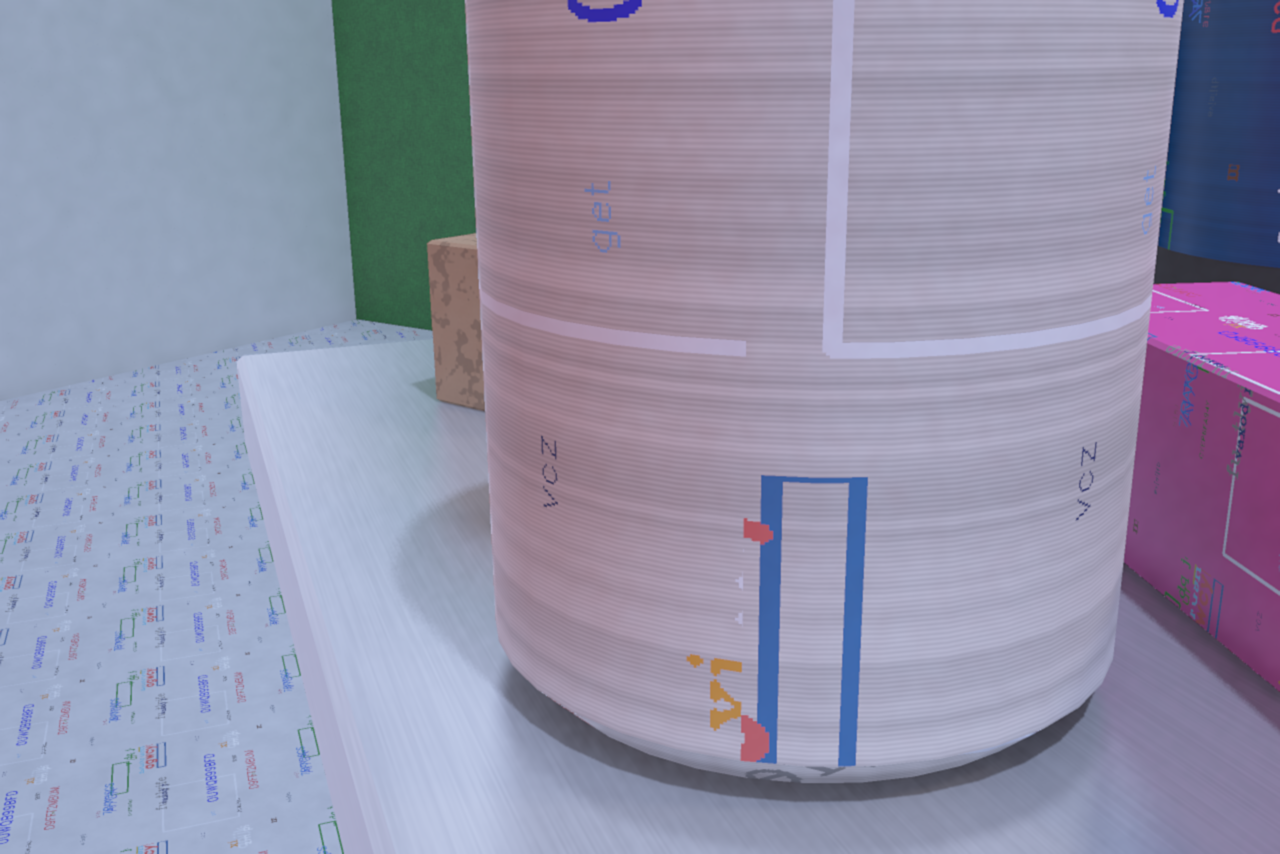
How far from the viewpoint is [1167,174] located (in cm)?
29.1

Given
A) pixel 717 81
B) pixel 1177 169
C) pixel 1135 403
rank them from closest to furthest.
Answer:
pixel 717 81 < pixel 1135 403 < pixel 1177 169

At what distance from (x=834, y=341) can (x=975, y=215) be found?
19 mm

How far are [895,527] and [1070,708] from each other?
4.0 centimetres

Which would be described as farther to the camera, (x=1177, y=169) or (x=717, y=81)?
(x=1177, y=169)

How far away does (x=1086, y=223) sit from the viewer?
133 mm

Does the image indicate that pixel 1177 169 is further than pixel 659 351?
Yes

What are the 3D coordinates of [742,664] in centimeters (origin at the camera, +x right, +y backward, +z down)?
(1.2, -14.1, 2.7)

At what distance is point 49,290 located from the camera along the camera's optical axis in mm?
3498

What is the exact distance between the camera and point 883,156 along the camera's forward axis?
0.404 feet

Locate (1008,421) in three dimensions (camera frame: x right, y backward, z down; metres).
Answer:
(0.040, -0.134, -0.001)

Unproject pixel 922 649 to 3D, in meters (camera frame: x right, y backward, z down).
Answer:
(0.032, -0.139, 0.025)

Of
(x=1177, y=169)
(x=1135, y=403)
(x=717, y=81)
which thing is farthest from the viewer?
(x=1177, y=169)

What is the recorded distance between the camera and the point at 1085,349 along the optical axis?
13.8 cm

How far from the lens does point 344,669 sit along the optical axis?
0.180 m

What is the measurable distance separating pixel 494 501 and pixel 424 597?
4.4 cm

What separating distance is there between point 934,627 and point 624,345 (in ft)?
0.154

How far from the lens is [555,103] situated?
0.440 ft

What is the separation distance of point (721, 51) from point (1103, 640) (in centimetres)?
8.9

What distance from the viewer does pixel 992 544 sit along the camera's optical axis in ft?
0.453

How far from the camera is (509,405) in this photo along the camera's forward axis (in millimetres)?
155

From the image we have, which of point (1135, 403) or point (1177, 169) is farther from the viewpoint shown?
point (1177, 169)

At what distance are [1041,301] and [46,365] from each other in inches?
150.09
